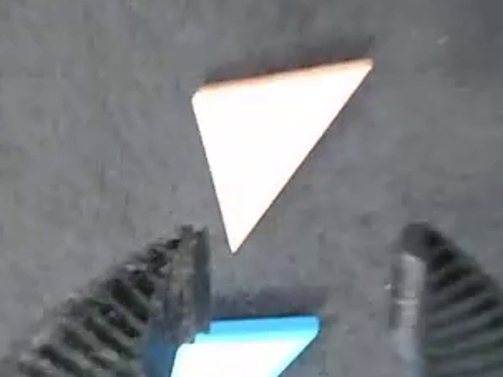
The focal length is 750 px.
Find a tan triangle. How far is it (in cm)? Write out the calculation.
Position in the image: (266, 133)
Edge pixels: (207, 84), (304, 157)
Apparent size = sqrt((304 - 207)**2 + (157 - 84)**2) = 121 px
Actual size ~ 2.4 cm
Distance from the camera = focal length * actual size / apparent size = 750 * 2.4 / 121 = 14.9 cm
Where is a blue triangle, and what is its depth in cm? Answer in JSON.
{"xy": [238, 362], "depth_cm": 16.7}
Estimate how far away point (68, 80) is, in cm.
15.6
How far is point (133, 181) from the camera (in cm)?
16.3
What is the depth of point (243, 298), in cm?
17.0
